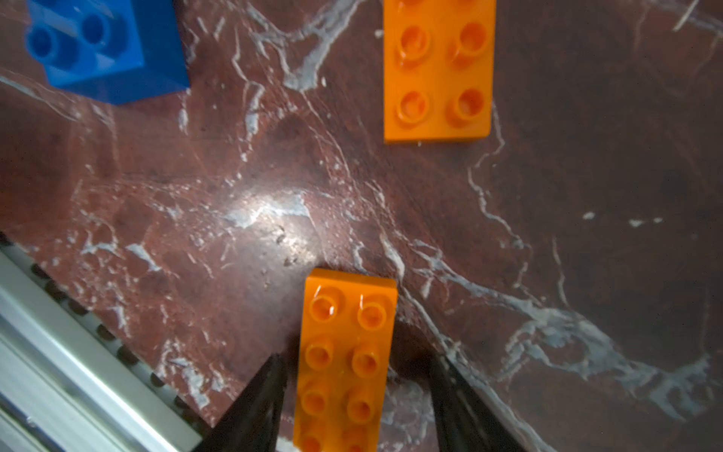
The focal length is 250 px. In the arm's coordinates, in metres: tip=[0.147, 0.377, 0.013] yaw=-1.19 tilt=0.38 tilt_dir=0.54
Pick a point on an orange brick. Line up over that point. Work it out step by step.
Orange brick: pixel (348, 333)
Spot straight below the gripper: (357, 366)
Offset right in the picture ≈ -0.003 m
Offset up in the picture ≈ 0.015 m
Picture right, in the arm's axes = (cos(yaw), sin(yaw)) = (cos(-1.19), sin(-1.19)) = (0.372, -0.928)
Picture up, in the arm's axes = (-sin(yaw), cos(yaw)) = (0.928, 0.372)
Move = offset right × picture right + offset up × picture up = -0.003 × (0.372, -0.928) + 0.015 × (0.928, 0.372) = (0.013, 0.008) m
New position = tip + move = (0.147, 0.377) + (0.013, 0.008) = (0.160, 0.385) m
Length of the move = √(0.013² + 0.008²) = 0.015 m
Lined up before the move (within 0.02 m)? 0.015 < 0.02, so yes
